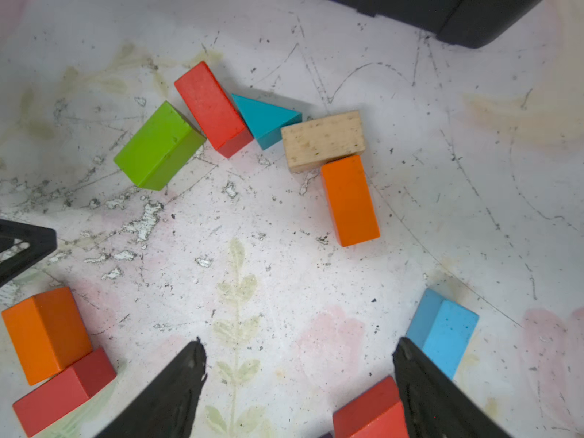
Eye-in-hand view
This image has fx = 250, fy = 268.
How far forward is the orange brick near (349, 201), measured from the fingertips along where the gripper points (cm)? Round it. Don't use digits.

Ten centimetres.

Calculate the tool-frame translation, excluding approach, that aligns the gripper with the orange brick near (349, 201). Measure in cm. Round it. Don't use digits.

Right: four centimetres / up: two centimetres.

